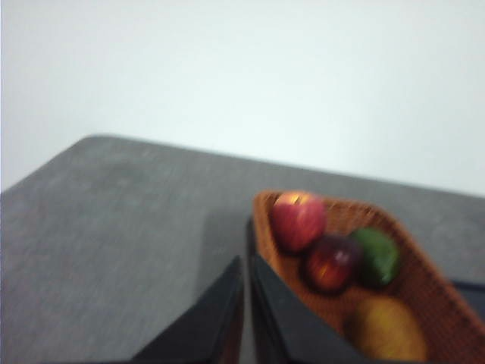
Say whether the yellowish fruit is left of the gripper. no
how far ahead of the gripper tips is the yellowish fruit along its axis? The yellowish fruit is 113 millimetres ahead.
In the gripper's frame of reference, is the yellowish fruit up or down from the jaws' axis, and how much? Roughly 138 millimetres down.
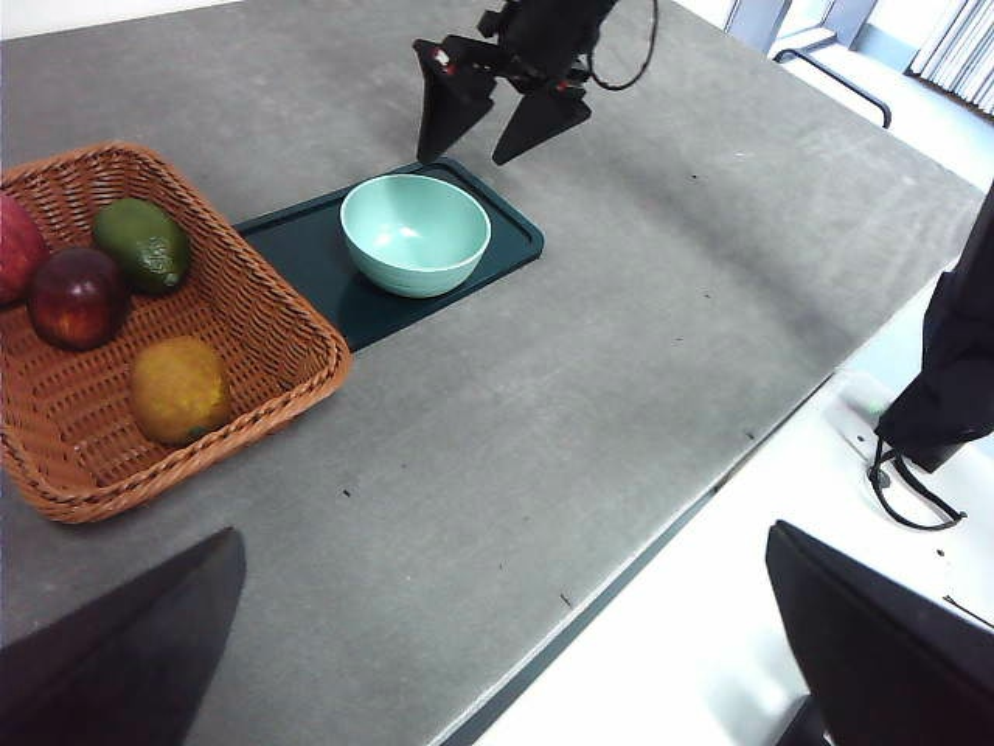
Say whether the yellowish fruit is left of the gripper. yes
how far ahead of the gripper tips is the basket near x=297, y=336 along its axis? The basket is 351 millimetres ahead.
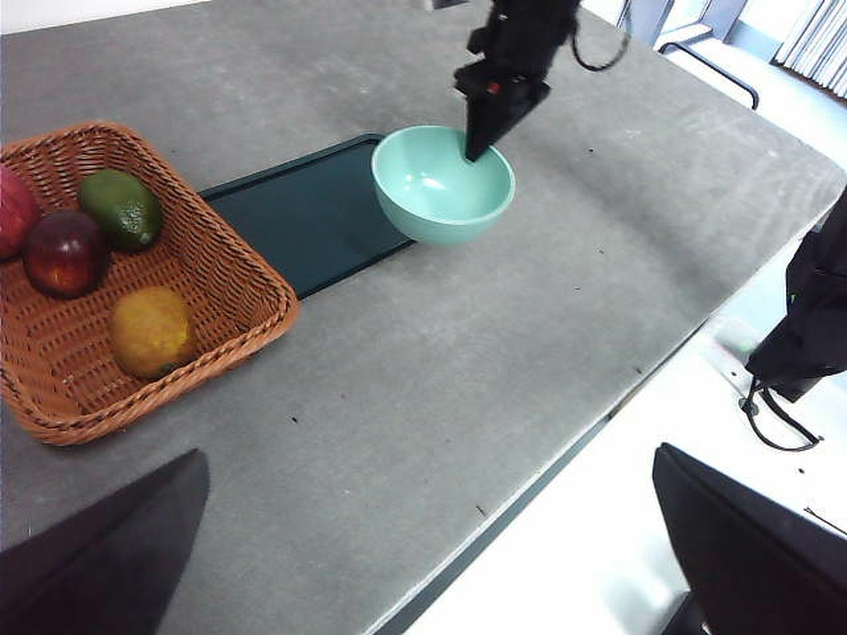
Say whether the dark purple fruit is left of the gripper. yes
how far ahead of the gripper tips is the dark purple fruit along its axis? The dark purple fruit is 333 millimetres ahead.
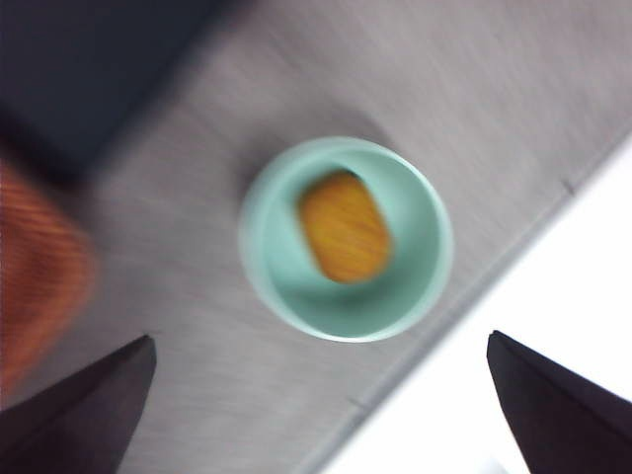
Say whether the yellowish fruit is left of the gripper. no
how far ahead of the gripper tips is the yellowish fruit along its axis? The yellowish fruit is 161 millimetres ahead.
